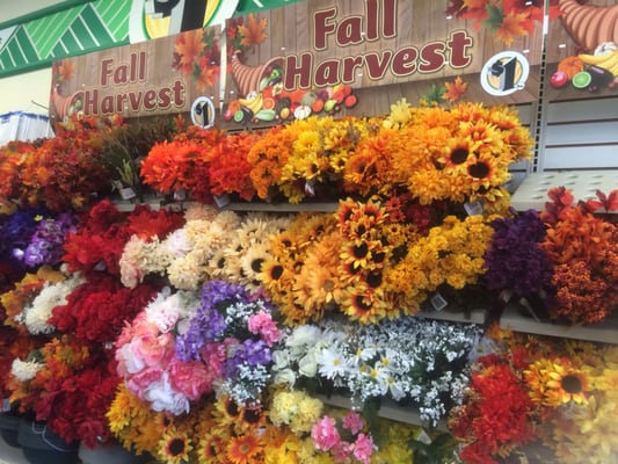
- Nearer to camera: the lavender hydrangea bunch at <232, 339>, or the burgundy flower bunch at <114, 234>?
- The lavender hydrangea bunch.
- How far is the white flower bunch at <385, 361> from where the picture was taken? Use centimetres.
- Approx. 195cm.
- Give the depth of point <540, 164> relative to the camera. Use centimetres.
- Approx. 214cm.
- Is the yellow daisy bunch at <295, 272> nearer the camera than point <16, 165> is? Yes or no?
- Yes.
